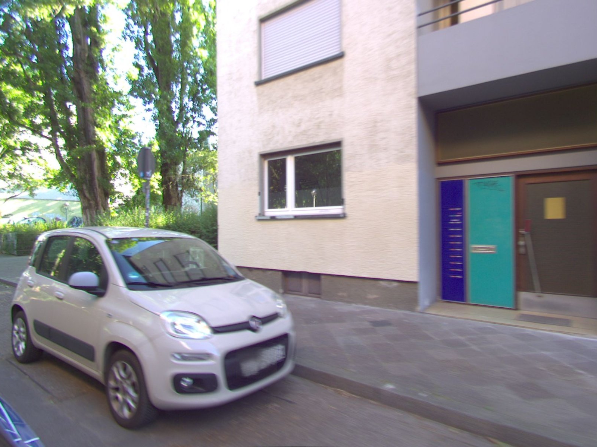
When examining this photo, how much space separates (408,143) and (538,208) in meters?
2.11

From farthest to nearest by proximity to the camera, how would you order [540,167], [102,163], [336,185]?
[102,163] > [336,185] > [540,167]

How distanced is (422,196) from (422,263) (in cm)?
99

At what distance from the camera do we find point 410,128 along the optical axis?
18.8 ft

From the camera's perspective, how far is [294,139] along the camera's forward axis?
23.3ft

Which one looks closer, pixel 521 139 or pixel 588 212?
pixel 588 212

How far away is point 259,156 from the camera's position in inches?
303

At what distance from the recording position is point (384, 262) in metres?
6.00

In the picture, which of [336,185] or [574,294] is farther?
[336,185]

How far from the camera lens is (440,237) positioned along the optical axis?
6.34 m

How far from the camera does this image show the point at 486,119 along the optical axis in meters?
5.90

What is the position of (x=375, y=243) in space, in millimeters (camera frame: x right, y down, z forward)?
(1262, 315, 6065)

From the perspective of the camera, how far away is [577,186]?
5.22 metres

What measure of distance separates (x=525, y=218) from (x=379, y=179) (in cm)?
223

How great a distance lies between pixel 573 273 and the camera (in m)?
5.26

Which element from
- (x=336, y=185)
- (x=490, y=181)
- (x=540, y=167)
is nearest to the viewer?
(x=540, y=167)

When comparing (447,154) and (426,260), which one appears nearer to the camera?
(426,260)

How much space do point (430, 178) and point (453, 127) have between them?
2.97 feet

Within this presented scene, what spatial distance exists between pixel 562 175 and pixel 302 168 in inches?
251

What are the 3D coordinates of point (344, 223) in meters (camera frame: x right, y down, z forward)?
(0.80, 0.00, 6.45)

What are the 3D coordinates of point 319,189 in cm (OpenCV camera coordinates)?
(65, -100, 1138)

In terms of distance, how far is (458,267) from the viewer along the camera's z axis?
6.16 m

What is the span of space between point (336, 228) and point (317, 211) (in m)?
0.61
